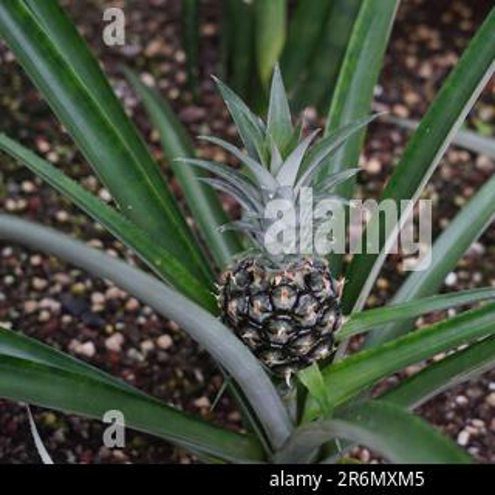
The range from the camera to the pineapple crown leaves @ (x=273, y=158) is 1045 mm.
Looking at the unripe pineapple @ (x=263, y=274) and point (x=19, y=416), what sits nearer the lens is the unripe pineapple @ (x=263, y=274).
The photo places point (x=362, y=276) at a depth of 1185 mm.
